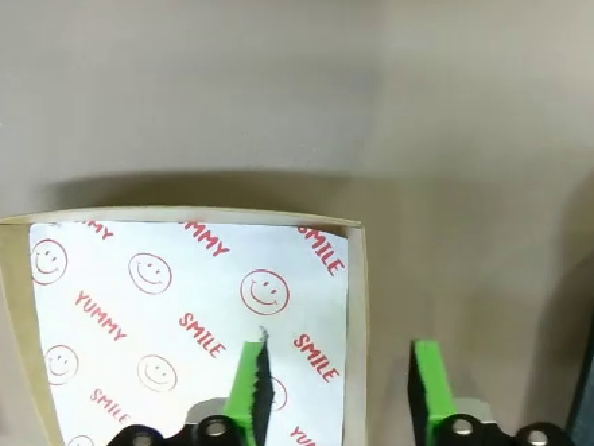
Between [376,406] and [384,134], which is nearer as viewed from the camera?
[384,134]

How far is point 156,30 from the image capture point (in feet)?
0.496

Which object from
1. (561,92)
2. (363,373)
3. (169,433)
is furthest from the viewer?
(169,433)

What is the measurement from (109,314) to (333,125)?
113mm

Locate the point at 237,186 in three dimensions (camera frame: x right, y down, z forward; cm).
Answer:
(-2.0, -1.2, 16.2)

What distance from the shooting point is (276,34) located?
14.5 centimetres

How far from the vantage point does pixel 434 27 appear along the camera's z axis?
13.6 cm

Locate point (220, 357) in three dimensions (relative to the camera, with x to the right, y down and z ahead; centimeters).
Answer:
(-3.0, 5.1, 17.9)

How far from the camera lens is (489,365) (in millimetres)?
161

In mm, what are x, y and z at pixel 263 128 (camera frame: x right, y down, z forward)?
(-11, -30, 153)

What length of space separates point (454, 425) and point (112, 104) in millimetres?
146

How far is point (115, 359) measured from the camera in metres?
0.187

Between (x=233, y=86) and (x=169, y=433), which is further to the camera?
(x=169, y=433)

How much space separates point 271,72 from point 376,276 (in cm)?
7.5

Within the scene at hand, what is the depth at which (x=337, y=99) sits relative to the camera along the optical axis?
14.7cm

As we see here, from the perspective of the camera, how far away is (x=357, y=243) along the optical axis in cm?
15.0

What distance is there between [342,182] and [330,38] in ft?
0.150

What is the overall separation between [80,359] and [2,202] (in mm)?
74

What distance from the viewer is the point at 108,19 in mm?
153

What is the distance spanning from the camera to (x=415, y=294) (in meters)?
0.159

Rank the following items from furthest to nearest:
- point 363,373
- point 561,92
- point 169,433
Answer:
1. point 169,433
2. point 363,373
3. point 561,92

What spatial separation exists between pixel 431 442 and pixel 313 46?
116 millimetres
